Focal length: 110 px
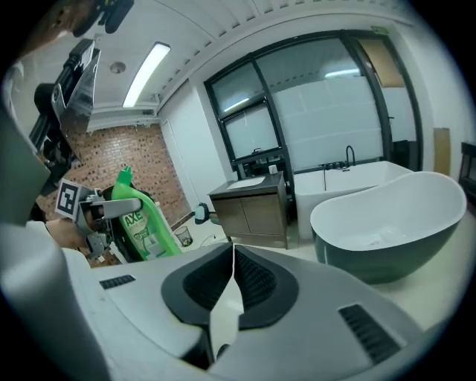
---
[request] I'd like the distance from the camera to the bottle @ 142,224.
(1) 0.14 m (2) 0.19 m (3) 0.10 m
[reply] (2) 0.19 m
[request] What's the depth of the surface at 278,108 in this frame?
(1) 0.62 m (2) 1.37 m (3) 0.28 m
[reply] (2) 1.37 m
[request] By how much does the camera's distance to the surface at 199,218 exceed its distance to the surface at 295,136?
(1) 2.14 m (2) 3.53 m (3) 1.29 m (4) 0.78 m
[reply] (4) 0.78 m
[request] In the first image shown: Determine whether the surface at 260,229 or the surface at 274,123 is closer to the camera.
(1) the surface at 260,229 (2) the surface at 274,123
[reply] (1) the surface at 260,229
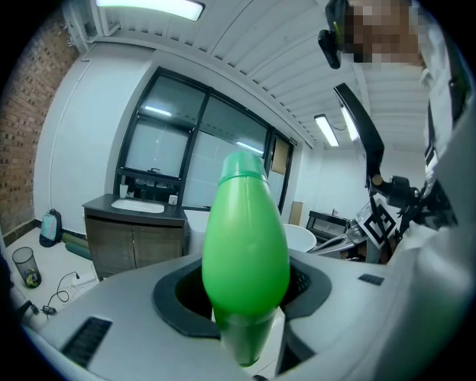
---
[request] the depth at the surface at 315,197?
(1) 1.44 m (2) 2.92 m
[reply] (2) 2.92 m
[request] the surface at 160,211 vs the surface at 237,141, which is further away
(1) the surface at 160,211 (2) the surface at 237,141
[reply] (2) the surface at 237,141
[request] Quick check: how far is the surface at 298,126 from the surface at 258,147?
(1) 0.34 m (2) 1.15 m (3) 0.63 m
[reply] (2) 1.15 m
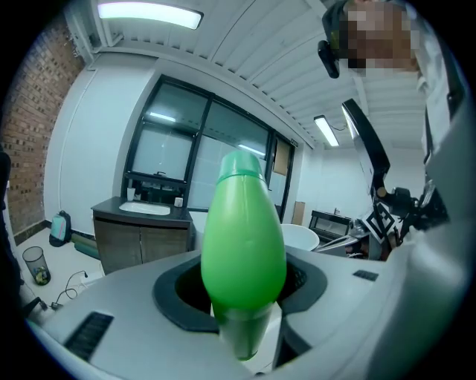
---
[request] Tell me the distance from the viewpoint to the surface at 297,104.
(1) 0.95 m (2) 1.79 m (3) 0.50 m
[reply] (2) 1.79 m
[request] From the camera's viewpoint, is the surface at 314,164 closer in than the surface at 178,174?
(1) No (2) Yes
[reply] (1) No
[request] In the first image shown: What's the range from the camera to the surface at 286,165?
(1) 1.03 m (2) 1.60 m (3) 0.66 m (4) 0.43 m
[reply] (2) 1.60 m
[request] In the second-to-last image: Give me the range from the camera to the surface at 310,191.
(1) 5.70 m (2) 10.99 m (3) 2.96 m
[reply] (3) 2.96 m
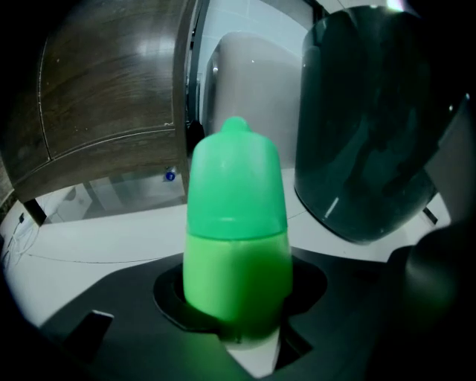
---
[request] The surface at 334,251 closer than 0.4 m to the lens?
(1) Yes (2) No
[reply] (1) Yes
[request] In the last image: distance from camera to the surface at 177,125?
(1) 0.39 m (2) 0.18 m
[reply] (2) 0.18 m
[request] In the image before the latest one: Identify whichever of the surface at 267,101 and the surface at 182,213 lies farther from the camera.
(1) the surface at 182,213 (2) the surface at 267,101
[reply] (2) the surface at 267,101
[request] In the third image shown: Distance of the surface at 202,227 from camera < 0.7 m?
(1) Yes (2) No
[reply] (2) No
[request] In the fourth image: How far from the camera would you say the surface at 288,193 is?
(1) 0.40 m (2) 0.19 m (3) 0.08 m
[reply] (1) 0.40 m
